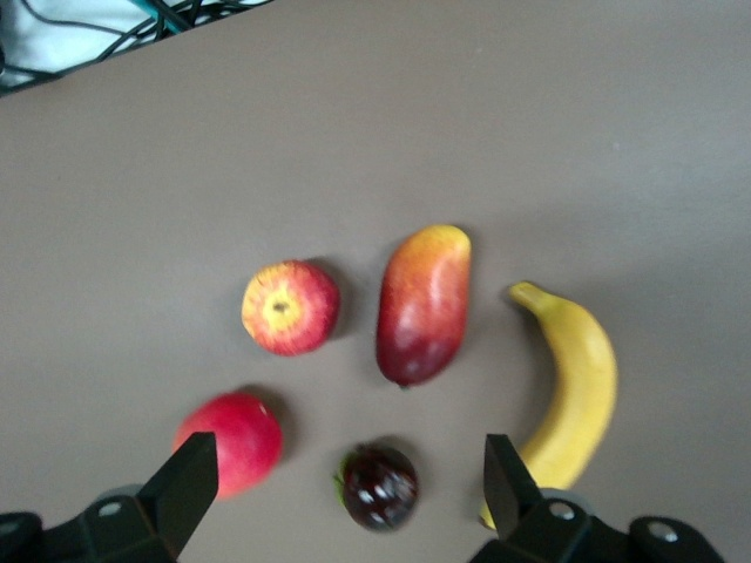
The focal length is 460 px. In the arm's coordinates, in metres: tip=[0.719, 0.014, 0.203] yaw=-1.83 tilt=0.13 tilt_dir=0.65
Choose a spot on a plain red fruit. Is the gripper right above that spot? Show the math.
Plain red fruit: pixel (235, 443)
Spot straight below the gripper: (389, 371)
Offset right in the picture ≈ -0.112 m
Offset up in the picture ≈ -0.050 m
Picture right, in the arm's axes = (cos(yaw), sin(yaw)) = (cos(-1.83), sin(-1.83)) = (-0.256, -0.967)
Picture up, in the arm's axes = (-sin(yaw), cos(yaw)) = (0.967, -0.256)
Move = offset right × picture right + offset up × picture up = -0.112 × (-0.256, -0.967) + (-0.050) × (0.967, -0.256) = (-0.020, 0.121) m
Goal = tip + move = (0.719, 0.014) + (-0.020, 0.121) = (0.699, 0.135) m
Distance to move = √((-0.020)² + 0.121²) = 0.123 m
Lined up (within 0.02 m)? 0.123 ≥ 0.02, so no
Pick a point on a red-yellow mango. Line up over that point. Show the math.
Red-yellow mango: pixel (423, 304)
Spot straight below the gripper: (389, 371)
Offset right in the picture ≈ 0.025 m
Offset up in the picture ≈ 0.048 m
Picture right, in the arm's axes = (cos(yaw), sin(yaw)) = (cos(-1.83), sin(-1.83)) = (-0.256, -0.967)
Picture up, in the arm's axes = (-sin(yaw), cos(yaw)) = (0.967, -0.256)
Move = offset right × picture right + offset up × picture up = 0.025 × (-0.256, -0.967) + 0.048 × (0.967, -0.256) = (0.040, -0.036) m
Goal = tip + move = (0.719, 0.014) + (0.040, -0.036) = (0.759, -0.022) m
Distance to move = √(0.040² + (-0.036)²) = 0.054 m
Already lined up (within 0.02 m)? 0.054 ≥ 0.02, so no
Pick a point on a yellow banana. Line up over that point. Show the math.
Yellow banana: pixel (575, 398)
Spot straight below the gripper: (389, 371)
Offset right in the picture ≈ 0.133 m
Offset up in the picture ≈ -0.023 m
Picture right, in the arm's axes = (cos(yaw), sin(yaw)) = (cos(-1.83), sin(-1.83)) = (-0.256, -0.967)
Picture up, in the arm's axes = (-sin(yaw), cos(yaw)) = (0.967, -0.256)
Move = offset right × picture right + offset up × picture up = 0.133 × (-0.256, -0.967) + (-0.023) × (0.967, -0.256) = (-0.056, -0.123) m
Goal = tip + move = (0.719, 0.014) + (-0.056, -0.123) = (0.663, -0.109) m
Distance to move = √((-0.056)² + (-0.123)²) = 0.135 m
Already lined up (within 0.02 m)? 0.135 ≥ 0.02, so no
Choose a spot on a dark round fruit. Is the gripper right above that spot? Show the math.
Dark round fruit: pixel (378, 486)
Spot straight below the gripper: (389, 371)
Offset right in the picture ≈ -0.010 m
Offset up in the picture ≈ -0.083 m
Picture right, in the arm's axes = (cos(yaw), sin(yaw)) = (cos(-1.83), sin(-1.83)) = (-0.256, -0.967)
Picture up, in the arm's axes = (-sin(yaw), cos(yaw)) = (0.967, -0.256)
Move = offset right × picture right + offset up × picture up = -0.010 × (-0.256, -0.967) + (-0.083) × (0.967, -0.256) = (-0.078, 0.031) m
Goal = tip + move = (0.719, 0.014) + (-0.078, 0.031) = (0.641, 0.045) m
Distance to move = √((-0.078)² + 0.031²) = 0.084 m
Lined up (within 0.02 m)? 0.084 ≥ 0.02, so no
